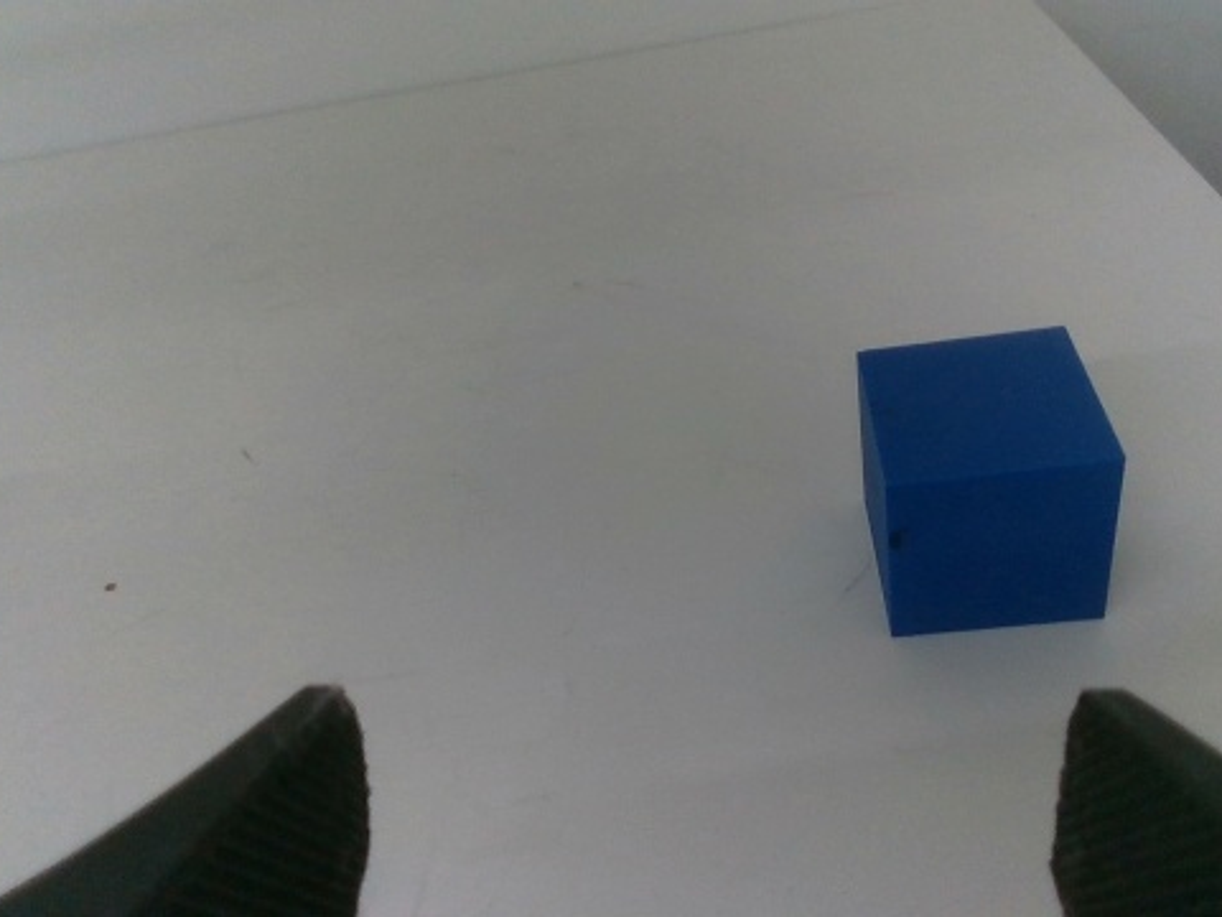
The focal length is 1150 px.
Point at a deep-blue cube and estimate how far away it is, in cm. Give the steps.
Location: (991, 441)
Opposite edges: (981, 337), (1008, 624)
Apparent size = sqrt((1008 - 981)**2 + (624 - 337)**2) = 288 px
Actual size ~ 6.9 cm
Depth = focal length * actual size / apparent size = 1150 * 6.9 / 288 = 27.6 cm
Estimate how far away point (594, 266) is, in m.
0.44
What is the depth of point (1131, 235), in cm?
40.1
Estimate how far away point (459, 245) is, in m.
0.47
